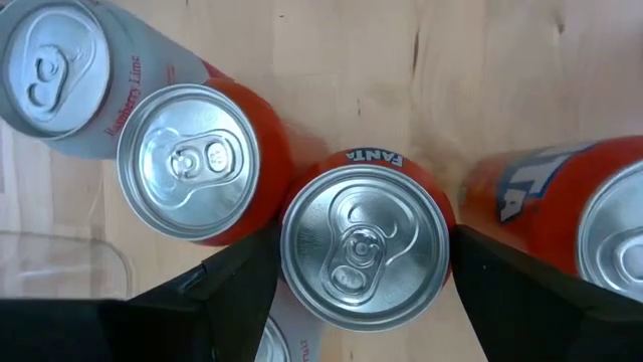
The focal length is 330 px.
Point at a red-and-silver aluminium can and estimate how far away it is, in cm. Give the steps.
Location: (369, 219)
Endpoints: (357, 330), (375, 148)
Apparent size = sqrt((375 - 357)^2 + (330 - 148)^2) = 183 px
Real size ≈ 5.7 cm
Depth = focal length * real size / apparent size = 330 * 5.7 / 183 = 10.3 cm
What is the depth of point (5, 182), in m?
0.266
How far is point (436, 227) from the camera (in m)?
0.097
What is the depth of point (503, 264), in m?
0.074
